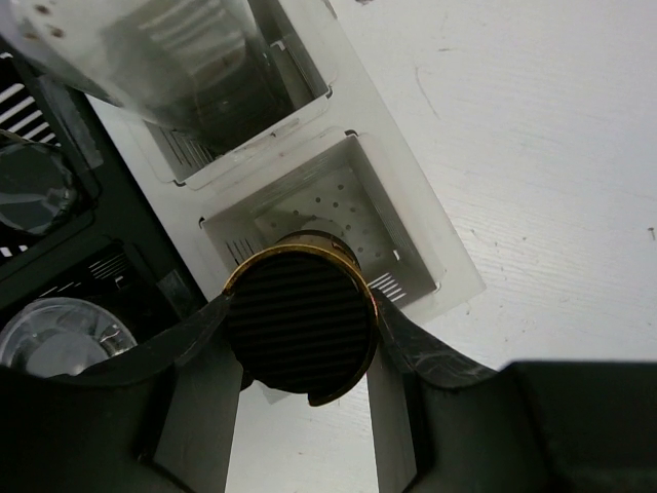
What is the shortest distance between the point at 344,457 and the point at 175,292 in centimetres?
21.7

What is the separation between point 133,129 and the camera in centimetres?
17.1

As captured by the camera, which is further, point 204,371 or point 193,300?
point 193,300

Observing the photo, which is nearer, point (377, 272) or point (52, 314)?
point (52, 314)

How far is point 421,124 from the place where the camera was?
11.41 inches

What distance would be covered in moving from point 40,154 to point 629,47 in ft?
1.198

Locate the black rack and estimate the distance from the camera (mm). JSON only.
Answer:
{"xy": [122, 258], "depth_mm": 180}

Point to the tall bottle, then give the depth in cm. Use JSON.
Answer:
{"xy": [298, 324], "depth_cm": 12.0}

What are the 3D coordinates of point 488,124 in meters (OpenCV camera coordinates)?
(0.120, -0.090, 0.287)

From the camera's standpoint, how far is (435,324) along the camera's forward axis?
0.990 ft

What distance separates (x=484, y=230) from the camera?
0.293 m

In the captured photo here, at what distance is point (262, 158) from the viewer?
0.168m

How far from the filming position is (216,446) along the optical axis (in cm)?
10.2

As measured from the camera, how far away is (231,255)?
0.179 meters

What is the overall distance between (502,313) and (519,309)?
13 millimetres

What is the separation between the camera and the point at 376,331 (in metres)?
0.115

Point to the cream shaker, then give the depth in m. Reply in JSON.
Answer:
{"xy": [154, 51], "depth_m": 0.107}

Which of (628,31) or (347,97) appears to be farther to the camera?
(628,31)

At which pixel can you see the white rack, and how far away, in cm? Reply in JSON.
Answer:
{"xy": [436, 277], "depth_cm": 16.9}

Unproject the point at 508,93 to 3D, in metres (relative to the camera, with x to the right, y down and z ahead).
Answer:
(0.134, -0.111, 0.284)

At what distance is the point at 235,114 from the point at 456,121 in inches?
7.09
